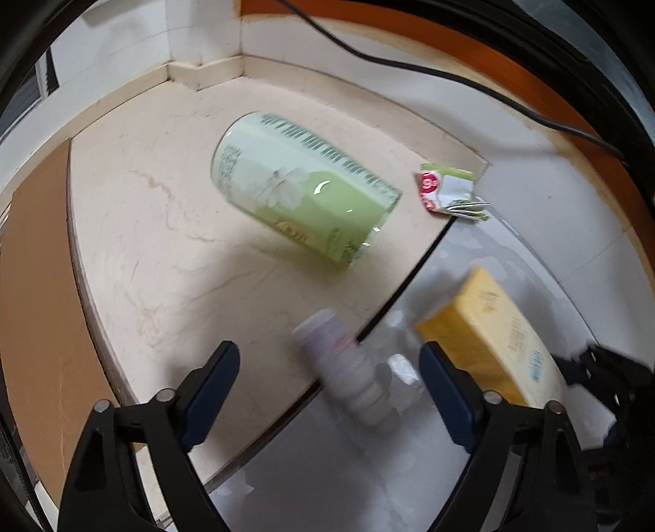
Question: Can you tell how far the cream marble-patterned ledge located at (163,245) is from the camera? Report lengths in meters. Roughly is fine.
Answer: 0.15

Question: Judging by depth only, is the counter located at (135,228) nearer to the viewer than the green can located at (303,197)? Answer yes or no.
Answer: No

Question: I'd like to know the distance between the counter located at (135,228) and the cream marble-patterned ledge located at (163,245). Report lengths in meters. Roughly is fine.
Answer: 0.04

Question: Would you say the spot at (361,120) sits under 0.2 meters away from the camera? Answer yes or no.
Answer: No

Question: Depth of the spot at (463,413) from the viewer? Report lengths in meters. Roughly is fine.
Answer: 0.07

